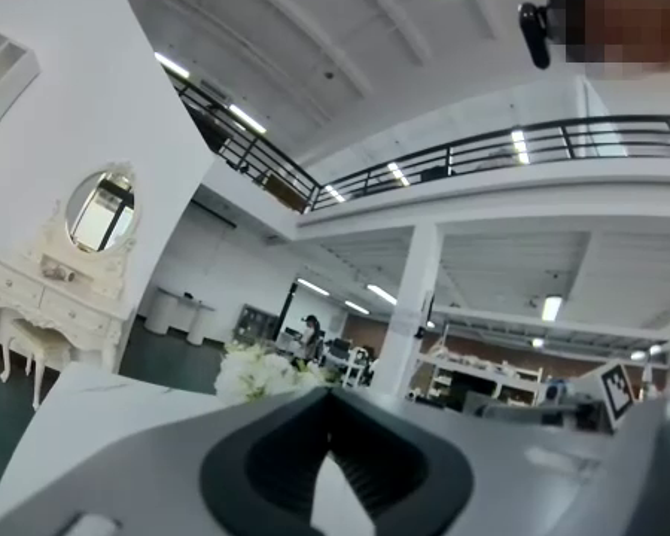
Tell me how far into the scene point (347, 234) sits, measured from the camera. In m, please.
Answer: It's about 3.069 m away.
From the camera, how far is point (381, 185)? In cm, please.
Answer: I'd say 374.4 cm.
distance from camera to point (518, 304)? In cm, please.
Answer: Somewhere near 377.0 cm.
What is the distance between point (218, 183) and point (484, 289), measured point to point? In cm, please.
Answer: Around 491.7 cm.
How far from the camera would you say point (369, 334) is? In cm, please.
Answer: Its depth is about 557.7 cm.
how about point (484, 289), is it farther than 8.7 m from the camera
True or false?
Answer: False
